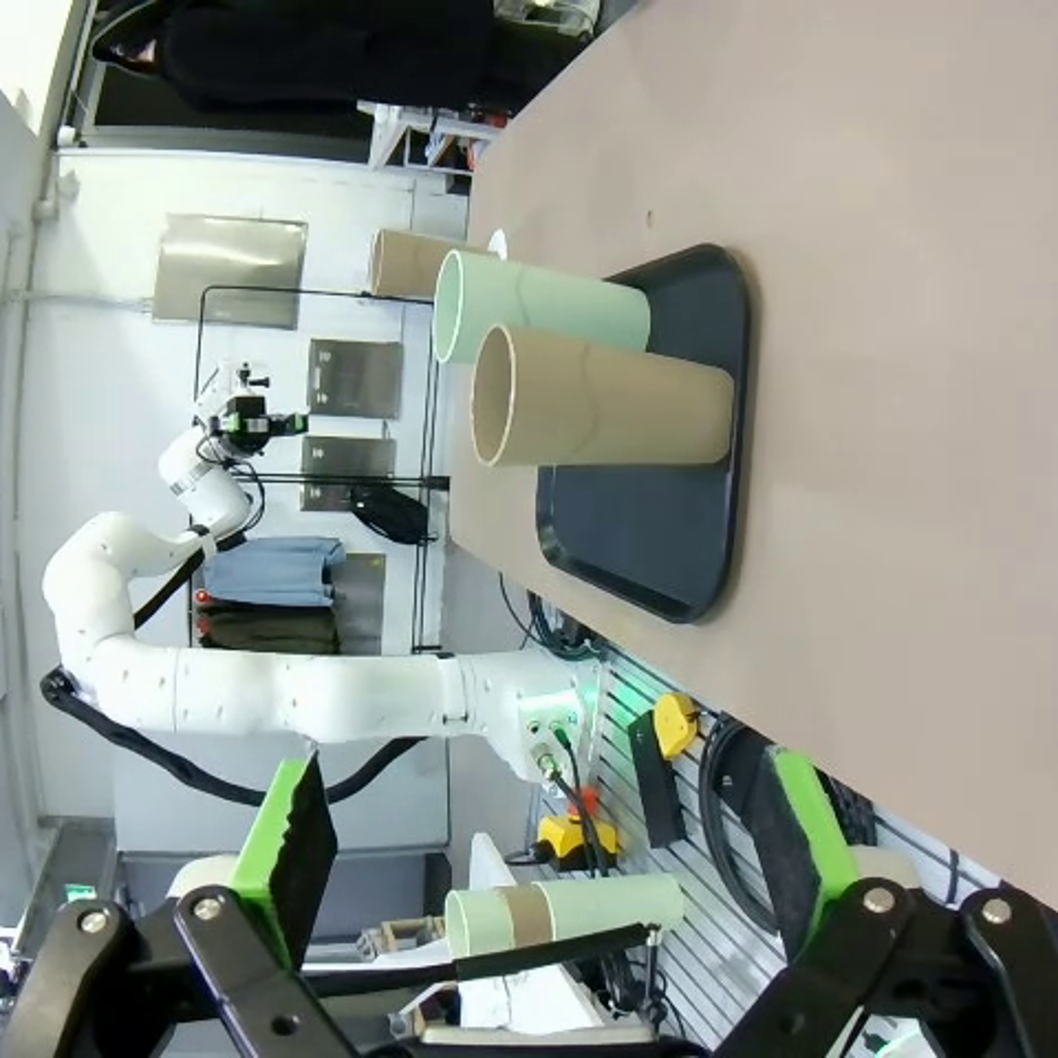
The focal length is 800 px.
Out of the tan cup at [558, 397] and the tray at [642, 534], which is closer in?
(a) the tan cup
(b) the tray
a
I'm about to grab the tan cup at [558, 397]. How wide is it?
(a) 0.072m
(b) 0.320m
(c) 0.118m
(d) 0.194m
a
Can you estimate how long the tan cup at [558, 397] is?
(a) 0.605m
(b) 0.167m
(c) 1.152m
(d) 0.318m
b
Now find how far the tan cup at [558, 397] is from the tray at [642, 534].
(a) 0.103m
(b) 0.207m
b
